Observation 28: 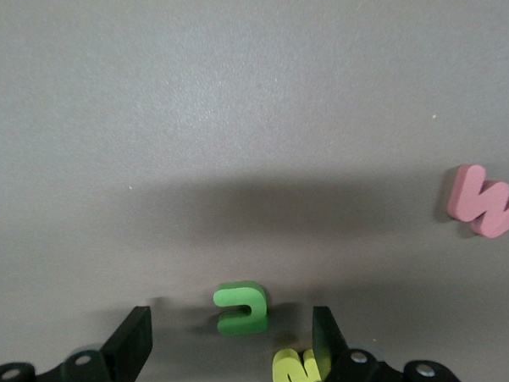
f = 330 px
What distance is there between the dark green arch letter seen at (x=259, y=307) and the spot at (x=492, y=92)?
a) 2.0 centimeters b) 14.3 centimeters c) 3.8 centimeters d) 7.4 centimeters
b
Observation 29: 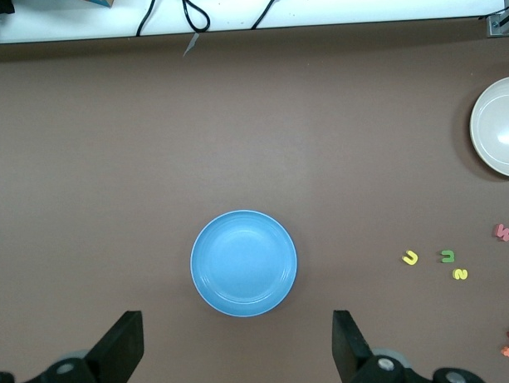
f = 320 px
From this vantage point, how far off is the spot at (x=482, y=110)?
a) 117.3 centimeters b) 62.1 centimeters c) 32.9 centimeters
b
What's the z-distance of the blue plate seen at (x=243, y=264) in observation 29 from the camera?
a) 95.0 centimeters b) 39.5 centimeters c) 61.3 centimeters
c
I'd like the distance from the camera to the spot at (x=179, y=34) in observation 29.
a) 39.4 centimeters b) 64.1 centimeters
b
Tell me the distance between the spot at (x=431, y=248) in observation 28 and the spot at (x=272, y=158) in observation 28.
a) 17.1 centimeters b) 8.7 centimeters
b
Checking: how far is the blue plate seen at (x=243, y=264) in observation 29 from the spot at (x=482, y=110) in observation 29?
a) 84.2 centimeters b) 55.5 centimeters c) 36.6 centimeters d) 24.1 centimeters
b
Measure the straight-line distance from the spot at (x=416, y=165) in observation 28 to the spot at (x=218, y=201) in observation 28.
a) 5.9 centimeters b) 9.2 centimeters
b
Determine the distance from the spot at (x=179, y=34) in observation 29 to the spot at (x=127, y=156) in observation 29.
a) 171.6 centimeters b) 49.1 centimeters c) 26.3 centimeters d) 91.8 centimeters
c
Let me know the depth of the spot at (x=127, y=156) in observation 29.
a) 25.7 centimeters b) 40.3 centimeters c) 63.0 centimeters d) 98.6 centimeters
c
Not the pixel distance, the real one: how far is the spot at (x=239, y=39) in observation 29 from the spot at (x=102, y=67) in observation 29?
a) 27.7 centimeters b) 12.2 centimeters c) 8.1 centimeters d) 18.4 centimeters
a
